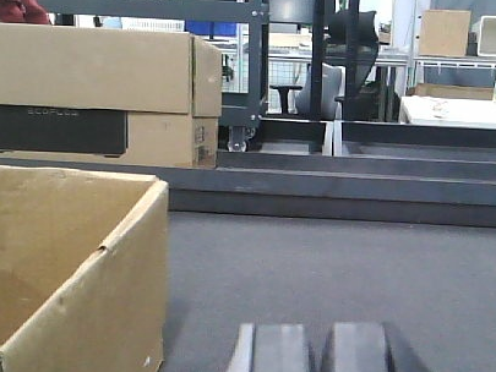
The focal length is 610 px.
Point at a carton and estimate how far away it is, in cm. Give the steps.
Pixel: (14, 91)
Opposite edges: (66, 159), (73, 28)
Apparent size = √((73 − 66)² + (159 − 28)²) = 131 px
Real size ≈ 21.3 cm
Depth = focal length × real size / apparent size = 610 × 21.3 / 131 = 99.2 cm
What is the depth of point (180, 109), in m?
1.005
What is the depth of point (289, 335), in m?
0.104
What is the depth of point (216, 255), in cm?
87.5
